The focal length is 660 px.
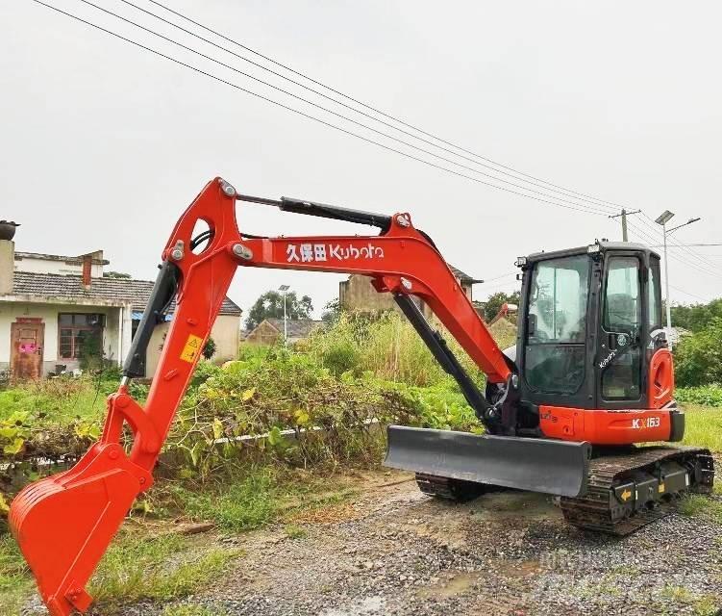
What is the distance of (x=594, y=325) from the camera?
17.9ft

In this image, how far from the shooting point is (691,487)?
6559 millimetres

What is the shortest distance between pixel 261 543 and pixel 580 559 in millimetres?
2445

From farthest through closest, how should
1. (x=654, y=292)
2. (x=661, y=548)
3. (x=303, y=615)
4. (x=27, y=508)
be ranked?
(x=654, y=292)
(x=661, y=548)
(x=303, y=615)
(x=27, y=508)

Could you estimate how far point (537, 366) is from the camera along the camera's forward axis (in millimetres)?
5883

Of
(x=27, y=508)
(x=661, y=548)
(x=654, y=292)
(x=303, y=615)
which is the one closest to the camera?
(x=27, y=508)

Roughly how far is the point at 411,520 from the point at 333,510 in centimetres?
80

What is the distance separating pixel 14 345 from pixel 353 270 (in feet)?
64.4

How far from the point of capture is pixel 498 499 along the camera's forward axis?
6605mm

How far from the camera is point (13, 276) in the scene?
2200cm

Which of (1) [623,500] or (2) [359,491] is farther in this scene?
(2) [359,491]

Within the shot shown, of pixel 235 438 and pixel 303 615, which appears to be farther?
pixel 235 438

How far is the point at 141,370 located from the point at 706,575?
3.96 m

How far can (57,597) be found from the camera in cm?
331

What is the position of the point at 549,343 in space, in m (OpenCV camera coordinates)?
(1.67, 0.31, 5.83)

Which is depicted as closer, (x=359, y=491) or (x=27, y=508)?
(x=27, y=508)

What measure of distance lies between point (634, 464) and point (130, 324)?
21.1 m

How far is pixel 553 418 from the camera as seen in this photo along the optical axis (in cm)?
565

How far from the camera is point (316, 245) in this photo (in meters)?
4.73

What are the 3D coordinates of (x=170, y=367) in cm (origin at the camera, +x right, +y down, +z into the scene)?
(-115, 36, 397)

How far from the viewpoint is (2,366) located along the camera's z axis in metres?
20.8

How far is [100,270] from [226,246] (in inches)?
947

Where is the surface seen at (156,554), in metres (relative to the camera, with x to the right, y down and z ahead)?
(-1.52, 1.83, 4.90)
